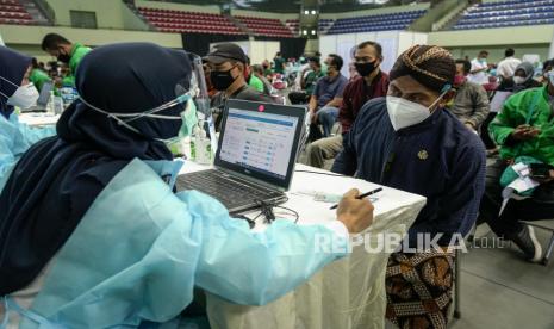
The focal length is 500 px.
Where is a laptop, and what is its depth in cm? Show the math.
Position in the image: (251, 156)
Opposite edges: (218, 199), (291, 106)
Apparent size = sqrt((291 - 218)^2 + (199 - 106)^2) = 118 px
Physical size ≈ 30.1 cm
Depth = focal length * physical size / apparent size = 500 * 30.1 / 118 = 127.5 cm
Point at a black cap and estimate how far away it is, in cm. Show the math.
Position in the image: (226, 54)
Opposite edges: (203, 59), (244, 54)
Apparent size = sqrt((244 - 203)^2 + (59 - 54)^2) = 41 px
Physical size ≈ 17.2 cm
Depth = focal length * physical size / apparent size = 500 * 17.2 / 41 = 209.8 cm
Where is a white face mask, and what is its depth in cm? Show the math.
Position in the image: (408, 111)
Opposite edges: (388, 115), (447, 91)
Apparent size = sqrt((447 - 388)^2 + (115 - 91)^2) = 64 px
Physical size ≈ 17.3 cm
Depth = focal length * physical size / apparent size = 500 * 17.3 / 64 = 135.2 cm
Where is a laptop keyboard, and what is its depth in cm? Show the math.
Position in the image: (226, 188)
Opposite edges: (178, 178), (282, 196)
Apparent size = sqrt((282 - 178)^2 + (196 - 178)^2) = 106 px
Physical size ≈ 26.8 cm
Depth = focal length * physical size / apparent size = 500 * 26.8 / 106 = 126.4 cm
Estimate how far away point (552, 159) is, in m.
1.859
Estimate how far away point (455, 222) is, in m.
1.317
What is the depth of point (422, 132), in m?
1.360
